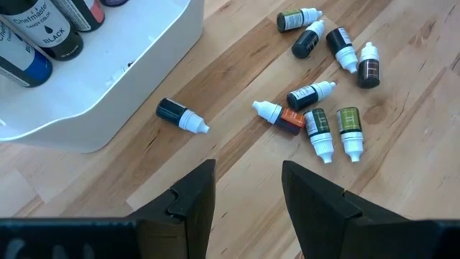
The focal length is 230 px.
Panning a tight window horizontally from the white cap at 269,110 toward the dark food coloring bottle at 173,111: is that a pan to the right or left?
left

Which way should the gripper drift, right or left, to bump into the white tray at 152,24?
left

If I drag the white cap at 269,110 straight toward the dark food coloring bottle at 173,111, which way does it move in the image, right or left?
left

